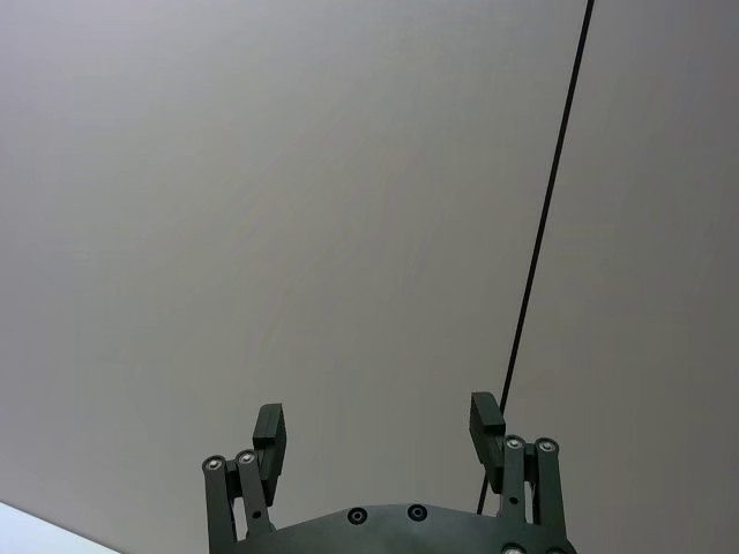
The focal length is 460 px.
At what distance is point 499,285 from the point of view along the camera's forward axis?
34.6 cm

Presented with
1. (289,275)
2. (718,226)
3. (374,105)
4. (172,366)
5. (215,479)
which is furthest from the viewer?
(172,366)

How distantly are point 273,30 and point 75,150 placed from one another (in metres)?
0.240

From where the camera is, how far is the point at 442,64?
338 mm

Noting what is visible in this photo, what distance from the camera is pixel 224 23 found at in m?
0.387

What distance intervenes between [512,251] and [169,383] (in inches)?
13.83

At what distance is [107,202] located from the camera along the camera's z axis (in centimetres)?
44.8

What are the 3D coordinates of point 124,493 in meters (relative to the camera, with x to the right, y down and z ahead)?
(-0.266, 0.237, 0.493)

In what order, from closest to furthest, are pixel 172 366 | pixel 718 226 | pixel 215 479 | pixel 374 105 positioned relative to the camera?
pixel 215 479, pixel 718 226, pixel 374 105, pixel 172 366

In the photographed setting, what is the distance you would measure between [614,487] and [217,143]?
0.427 meters

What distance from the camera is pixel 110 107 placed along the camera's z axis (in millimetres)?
433

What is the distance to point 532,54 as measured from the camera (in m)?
0.319

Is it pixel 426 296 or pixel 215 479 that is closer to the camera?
pixel 215 479

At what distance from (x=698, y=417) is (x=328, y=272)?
29.2 centimetres

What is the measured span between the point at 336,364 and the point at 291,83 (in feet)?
0.787

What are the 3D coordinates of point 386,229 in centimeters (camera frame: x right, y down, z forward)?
(1.6, -3.9, 36.7)

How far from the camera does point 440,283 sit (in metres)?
0.359

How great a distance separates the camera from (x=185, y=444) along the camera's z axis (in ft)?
1.505

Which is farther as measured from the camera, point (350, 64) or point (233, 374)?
point (233, 374)

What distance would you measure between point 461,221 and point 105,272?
0.358 meters

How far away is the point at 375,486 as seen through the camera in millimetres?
399

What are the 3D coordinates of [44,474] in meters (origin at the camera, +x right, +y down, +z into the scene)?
(-0.378, 0.232, 0.528)

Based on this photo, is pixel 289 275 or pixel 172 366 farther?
pixel 172 366
